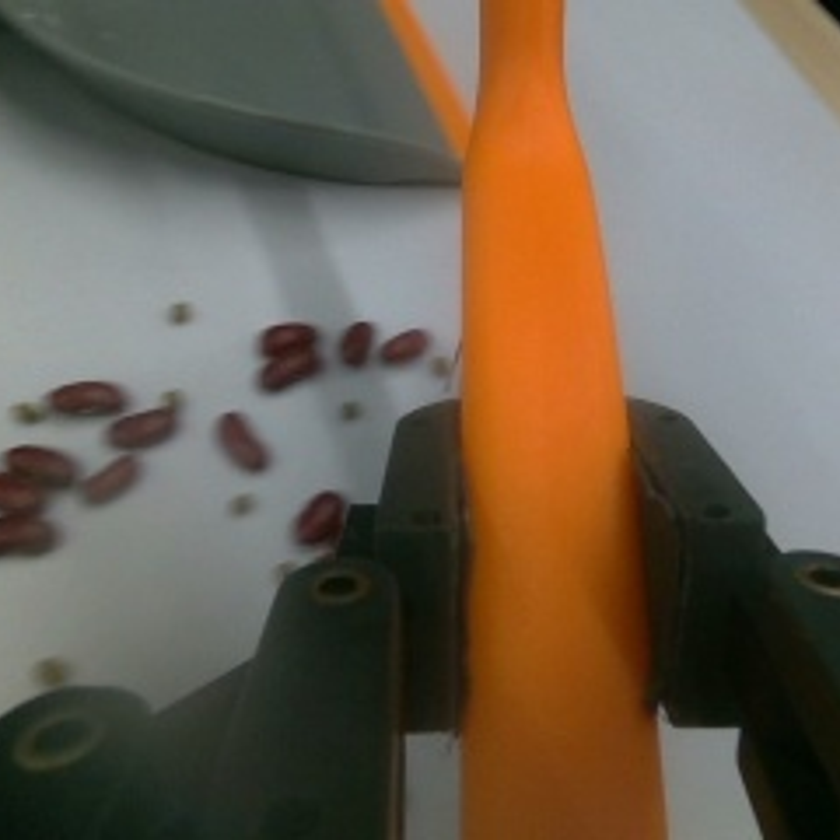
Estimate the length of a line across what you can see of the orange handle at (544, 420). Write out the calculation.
Actual size ≈ 1.9 cm
Edge pixels: (463, 420), (624, 420)
Apparent size = 624 − 463 = 161 px
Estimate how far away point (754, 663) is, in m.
0.072
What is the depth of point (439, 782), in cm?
14.4
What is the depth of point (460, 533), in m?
0.077
